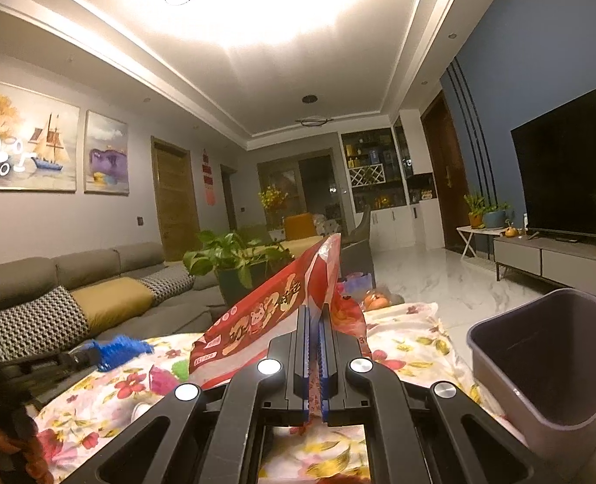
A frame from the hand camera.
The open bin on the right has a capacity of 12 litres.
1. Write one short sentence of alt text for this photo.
A black gripper holds a red plastic packet in a bright living room.
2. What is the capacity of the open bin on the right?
12 litres
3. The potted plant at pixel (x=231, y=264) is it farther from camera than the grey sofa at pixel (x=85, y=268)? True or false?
false
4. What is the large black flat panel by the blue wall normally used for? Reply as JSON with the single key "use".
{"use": "watching programmes and videos"}
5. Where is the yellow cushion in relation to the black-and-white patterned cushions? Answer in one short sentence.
The yellow cushion is between the black-and-white patterned cushions.
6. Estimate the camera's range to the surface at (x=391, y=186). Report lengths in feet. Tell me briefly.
The camera sees the surface at (x=391, y=186) at a depth of 15.7ft.
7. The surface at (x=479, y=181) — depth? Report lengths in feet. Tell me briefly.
The camera sees the surface at (x=479, y=181) at a depth of 8.4ft.
